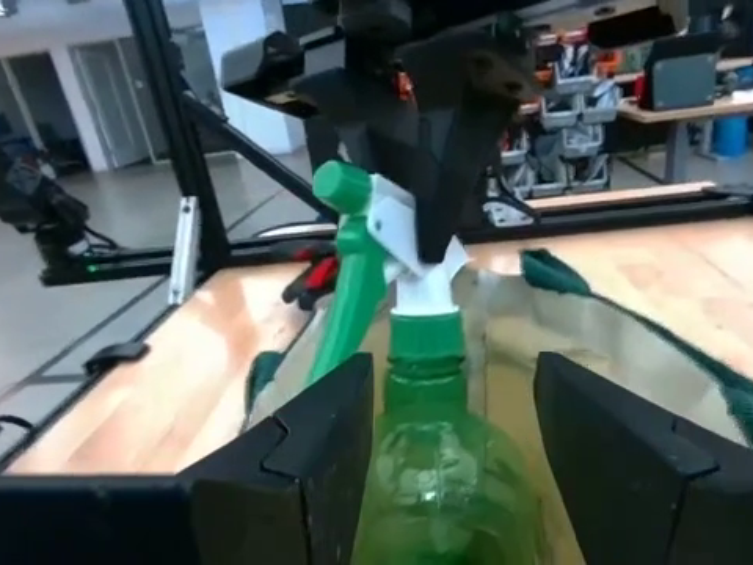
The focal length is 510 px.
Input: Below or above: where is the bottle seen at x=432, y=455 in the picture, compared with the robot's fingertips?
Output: Below
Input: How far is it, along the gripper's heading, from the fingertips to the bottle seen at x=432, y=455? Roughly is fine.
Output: 0.05 m
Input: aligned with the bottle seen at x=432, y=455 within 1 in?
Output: No
